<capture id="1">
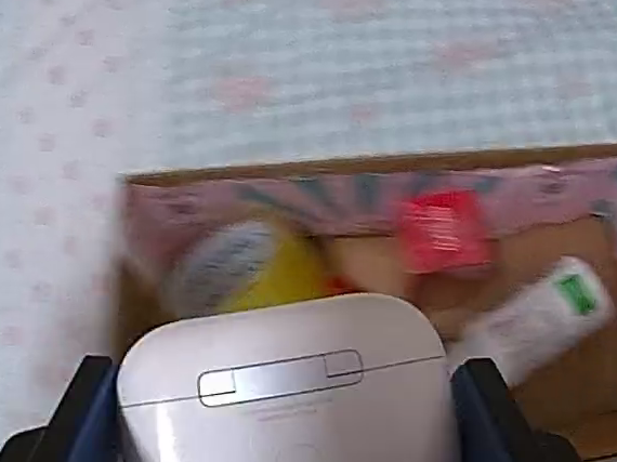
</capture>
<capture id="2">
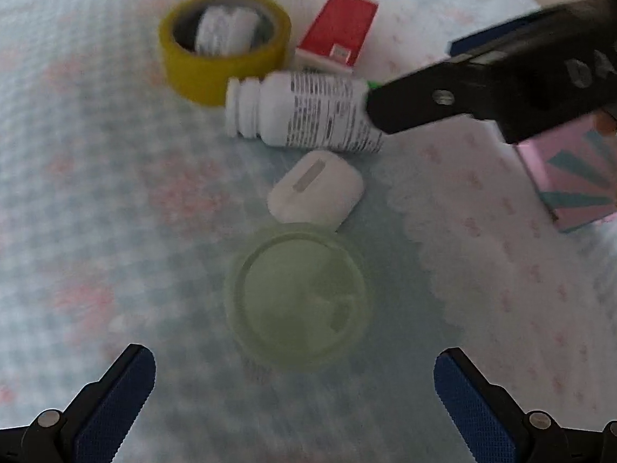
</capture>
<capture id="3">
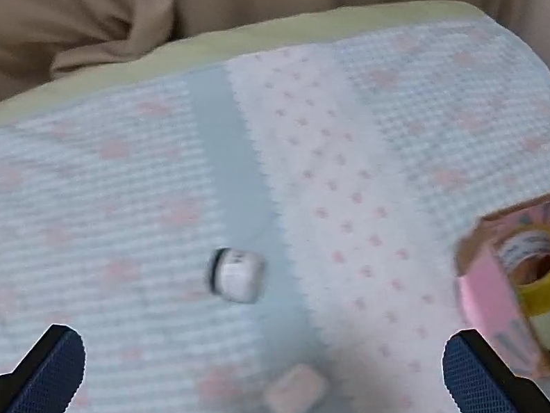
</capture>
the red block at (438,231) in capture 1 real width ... 5 centimeters
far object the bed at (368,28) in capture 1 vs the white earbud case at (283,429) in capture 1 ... the bed
